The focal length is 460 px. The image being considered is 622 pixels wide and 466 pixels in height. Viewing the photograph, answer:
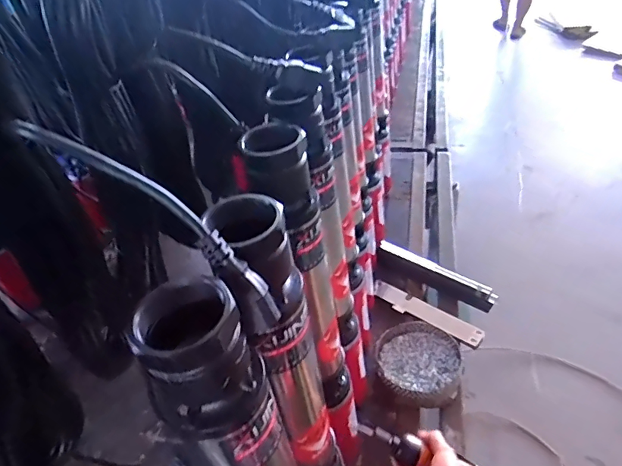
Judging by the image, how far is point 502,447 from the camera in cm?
146.2

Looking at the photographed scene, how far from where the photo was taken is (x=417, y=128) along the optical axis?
1.523 meters

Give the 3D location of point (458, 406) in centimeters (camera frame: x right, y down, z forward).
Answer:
(23.5, 27.7, 74.1)

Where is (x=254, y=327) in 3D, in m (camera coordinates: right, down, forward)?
(-0.033, 0.055, 0.269)

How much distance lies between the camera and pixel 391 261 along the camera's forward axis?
98.9cm

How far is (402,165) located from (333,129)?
77.6 cm

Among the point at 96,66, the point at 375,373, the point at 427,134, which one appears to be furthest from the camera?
the point at 427,134

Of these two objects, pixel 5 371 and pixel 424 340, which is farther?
pixel 424 340

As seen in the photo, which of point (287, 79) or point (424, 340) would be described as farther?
point (424, 340)

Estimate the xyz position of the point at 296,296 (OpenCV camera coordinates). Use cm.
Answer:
(-1.1, 4.6, 33.1)

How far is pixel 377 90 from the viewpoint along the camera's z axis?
1.018 meters

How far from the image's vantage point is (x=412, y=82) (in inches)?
75.52

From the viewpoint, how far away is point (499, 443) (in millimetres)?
1473

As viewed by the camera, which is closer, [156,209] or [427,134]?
[156,209]

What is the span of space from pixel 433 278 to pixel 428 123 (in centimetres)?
74.5

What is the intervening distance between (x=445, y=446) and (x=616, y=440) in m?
1.229

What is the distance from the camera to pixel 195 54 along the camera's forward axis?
42.7 cm

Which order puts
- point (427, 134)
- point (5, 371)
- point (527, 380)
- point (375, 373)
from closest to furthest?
point (5, 371) < point (375, 373) < point (427, 134) < point (527, 380)

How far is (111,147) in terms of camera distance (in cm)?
40.0

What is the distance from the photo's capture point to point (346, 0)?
67.8 centimetres

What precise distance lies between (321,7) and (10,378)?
1.622 ft

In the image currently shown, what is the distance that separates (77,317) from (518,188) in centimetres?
249.0

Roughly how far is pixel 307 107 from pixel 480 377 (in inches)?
59.22
